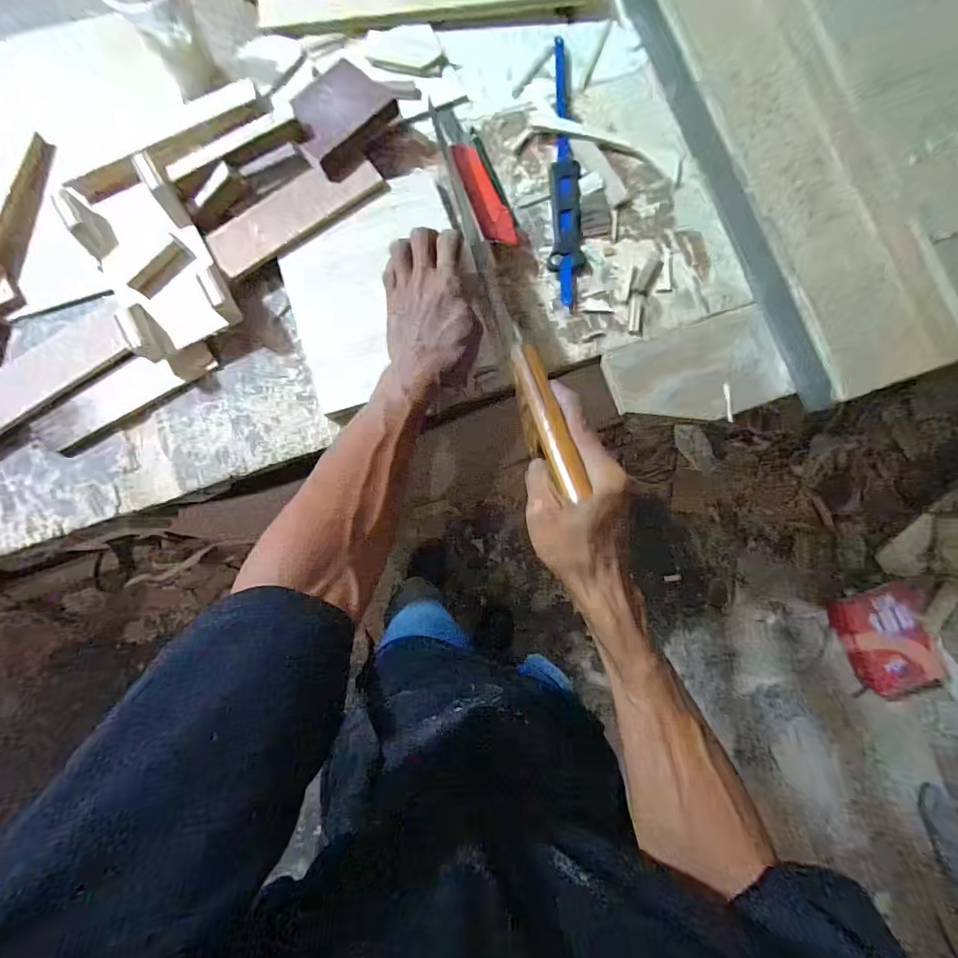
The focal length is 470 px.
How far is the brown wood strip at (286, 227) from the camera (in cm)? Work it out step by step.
Opposite edges: (214, 260), (373, 166)
True size ≈ 17.6 cm
Apparent size = √((373 − 214)² + (260 − 166)²) = 185 px
Distance = focal length × true size / apparent size = 470 × 17.6 / 185 = 44.7 cm
